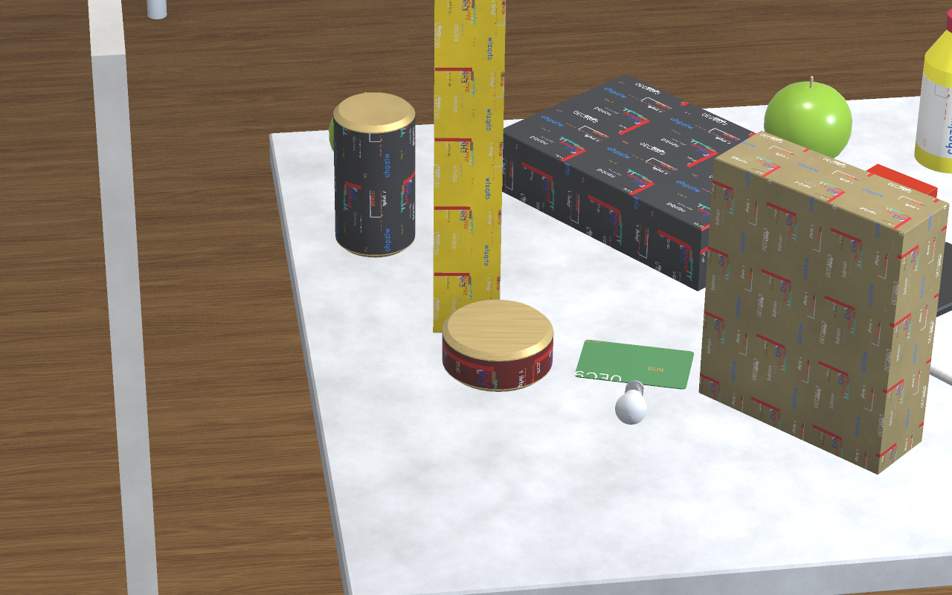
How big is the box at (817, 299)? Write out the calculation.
Real size ≈ 21.2 cm
Endpoints: (801, 439), (834, 159)
Size in pixels = √((834 − 801)² + (439 − 159)²) = 282 px
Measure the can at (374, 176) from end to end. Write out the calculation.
Real size ≈ 13.4 cm
Endpoints: (374, 92), (374, 256)
Size in pixels = 256 − 92 = 164 px
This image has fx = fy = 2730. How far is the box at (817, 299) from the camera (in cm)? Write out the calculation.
Distance = focal length × real size ÷ size in pixels = 2730 × 21.2 ÷ 282 = 205.2 cm
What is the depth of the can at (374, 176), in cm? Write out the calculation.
Distance = focal length × real size ÷ size in pixels = 2730 × 13.4 ÷ 164 = 223.1 cm
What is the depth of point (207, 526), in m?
2.941
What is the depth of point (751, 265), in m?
1.985
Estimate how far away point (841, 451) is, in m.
1.998
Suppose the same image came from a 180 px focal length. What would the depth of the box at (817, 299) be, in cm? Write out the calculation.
Distance = focal length × real size ÷ size in pixels = 180 × 21.2 ÷ 282 = 13.5 cm
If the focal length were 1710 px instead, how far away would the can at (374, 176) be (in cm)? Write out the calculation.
Distance = focal length × real size ÷ size in pixels = 1710 × 13.4 ÷ 164 = 139.7 cm
